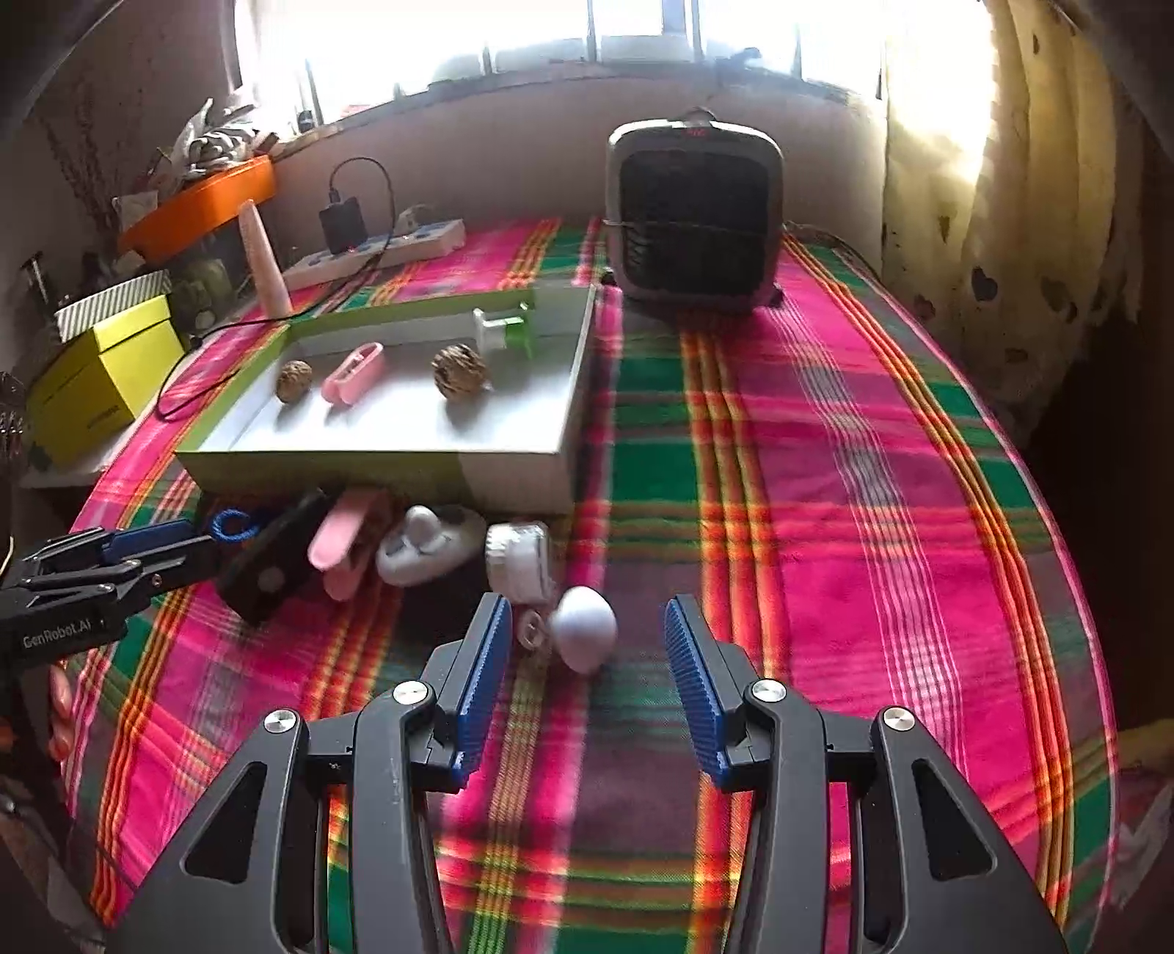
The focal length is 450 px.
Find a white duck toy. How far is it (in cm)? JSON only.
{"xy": [426, 547], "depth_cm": 15.0}
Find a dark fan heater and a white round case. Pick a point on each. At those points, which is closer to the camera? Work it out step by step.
Dark fan heater: at (694, 213), depth: about 23.6 cm
White round case: at (519, 561), depth: about 14.0 cm
Compare the depths: 14.0 < 23.6
Closer: white round case
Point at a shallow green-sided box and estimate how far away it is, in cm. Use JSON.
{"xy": [382, 470], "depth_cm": 17.0}
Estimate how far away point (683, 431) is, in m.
0.210
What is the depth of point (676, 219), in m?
0.243
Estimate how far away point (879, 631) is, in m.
0.134
